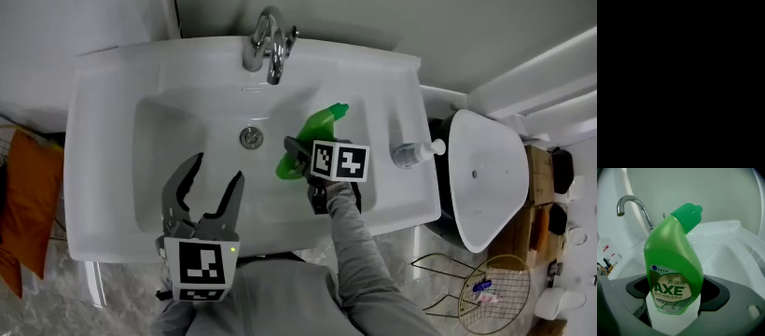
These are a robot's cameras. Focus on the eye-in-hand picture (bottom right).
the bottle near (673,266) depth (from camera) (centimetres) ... 7
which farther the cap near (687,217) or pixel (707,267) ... pixel (707,267)
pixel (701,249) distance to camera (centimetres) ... 21
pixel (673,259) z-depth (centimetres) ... 6
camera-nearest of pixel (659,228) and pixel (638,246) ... pixel (659,228)
